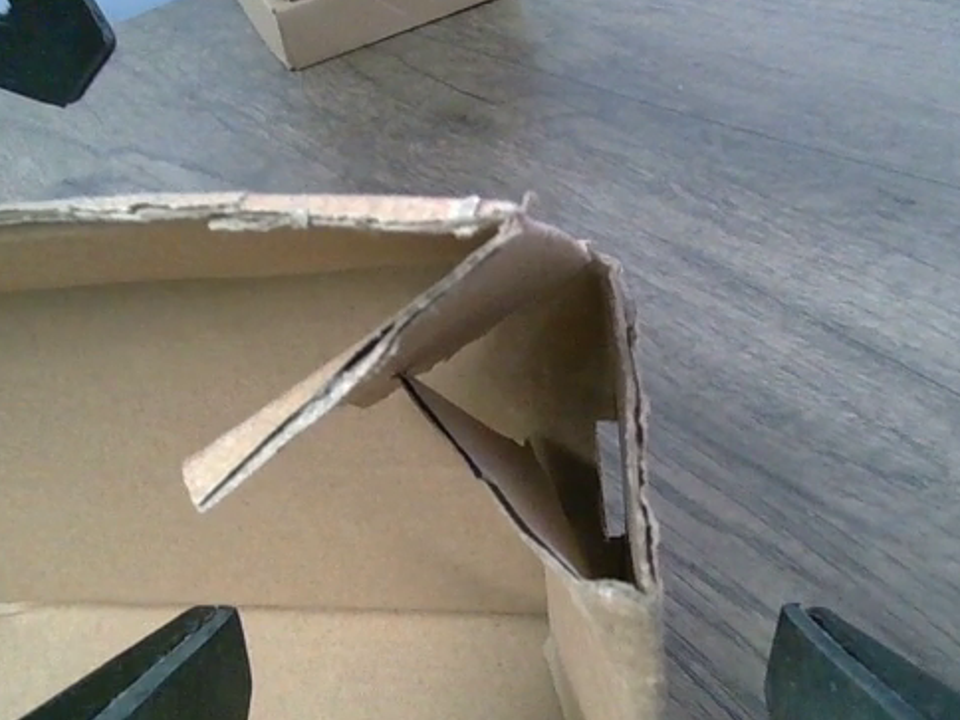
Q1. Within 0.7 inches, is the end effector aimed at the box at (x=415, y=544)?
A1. no

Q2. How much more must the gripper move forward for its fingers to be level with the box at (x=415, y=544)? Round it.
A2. about 0.05 metres

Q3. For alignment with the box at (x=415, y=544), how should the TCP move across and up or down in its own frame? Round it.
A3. left: 0.02 metres, down: 0.02 metres

